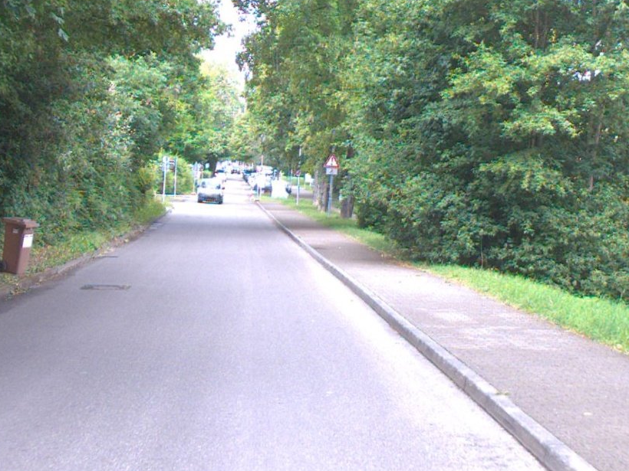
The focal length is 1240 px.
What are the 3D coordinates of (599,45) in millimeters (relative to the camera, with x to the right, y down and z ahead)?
(6053, -3850, 26209)

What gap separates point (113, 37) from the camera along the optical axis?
19.0 m

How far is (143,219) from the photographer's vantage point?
1970 inches

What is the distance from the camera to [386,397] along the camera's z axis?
10070 mm

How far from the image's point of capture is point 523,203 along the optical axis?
28359mm

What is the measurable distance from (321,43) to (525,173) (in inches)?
850

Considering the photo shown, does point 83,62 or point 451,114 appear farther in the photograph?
point 451,114

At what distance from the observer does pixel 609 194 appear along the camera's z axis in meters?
27.0

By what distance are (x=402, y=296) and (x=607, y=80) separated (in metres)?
11.4

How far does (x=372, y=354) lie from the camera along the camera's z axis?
13.0 m

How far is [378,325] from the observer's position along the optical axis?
16.0m

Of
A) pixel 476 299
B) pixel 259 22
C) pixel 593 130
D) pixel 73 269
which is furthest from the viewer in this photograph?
pixel 259 22

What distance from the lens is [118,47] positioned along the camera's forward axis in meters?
21.4

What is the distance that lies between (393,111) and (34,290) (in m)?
12.8

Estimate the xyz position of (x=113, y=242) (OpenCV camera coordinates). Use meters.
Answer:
(-5.70, 0.18, 35.28)

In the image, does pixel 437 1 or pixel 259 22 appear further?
pixel 259 22

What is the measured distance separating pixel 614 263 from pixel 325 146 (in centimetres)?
3108

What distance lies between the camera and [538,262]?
27.1 m

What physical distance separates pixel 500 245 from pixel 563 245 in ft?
5.32

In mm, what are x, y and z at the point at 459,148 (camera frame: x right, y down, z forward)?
(3278, -1893, 28055)

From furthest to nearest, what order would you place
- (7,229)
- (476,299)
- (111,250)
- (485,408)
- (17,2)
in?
(111,250), (7,229), (476,299), (17,2), (485,408)

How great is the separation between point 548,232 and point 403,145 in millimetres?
4367

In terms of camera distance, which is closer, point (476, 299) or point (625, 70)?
point (476, 299)
